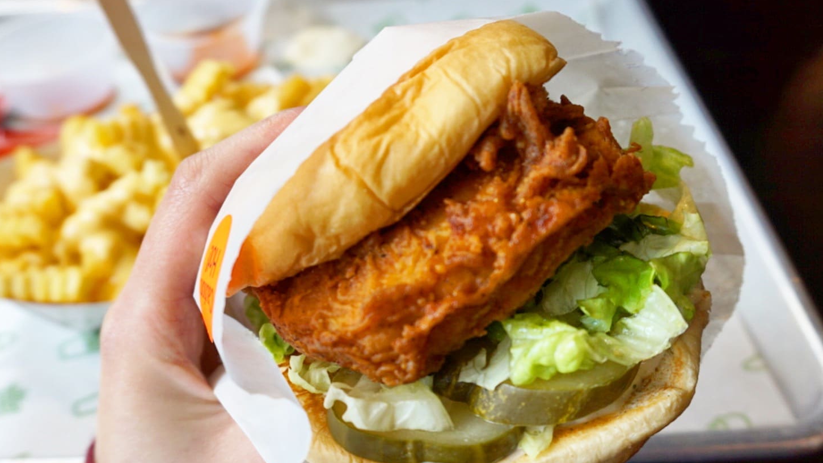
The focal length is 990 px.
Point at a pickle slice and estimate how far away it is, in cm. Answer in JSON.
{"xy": [543, 395], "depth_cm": 24.5}
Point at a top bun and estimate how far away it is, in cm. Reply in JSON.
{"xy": [393, 152], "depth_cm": 22.7}
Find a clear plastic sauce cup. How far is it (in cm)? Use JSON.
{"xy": [205, 19], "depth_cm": 60.5}
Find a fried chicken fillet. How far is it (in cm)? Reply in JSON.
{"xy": [464, 245], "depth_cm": 23.3}
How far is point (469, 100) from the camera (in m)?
0.229
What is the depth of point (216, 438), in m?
0.287
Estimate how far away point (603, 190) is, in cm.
23.8
